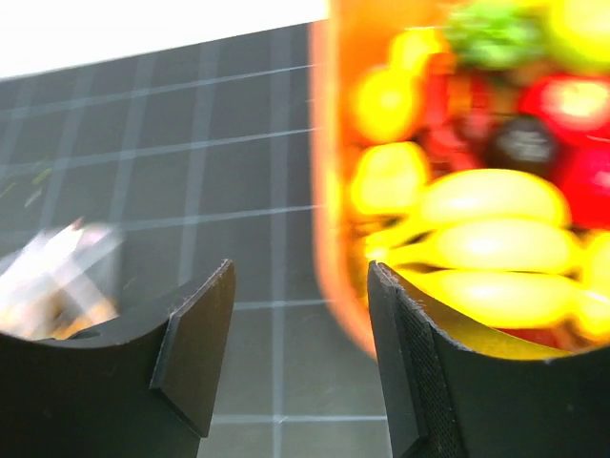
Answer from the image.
**In terms of depth, which comes first from the camera: pixel [64, 152] or pixel [293, 249]? Reply in plain English.**
Pretty sure it's pixel [293, 249].

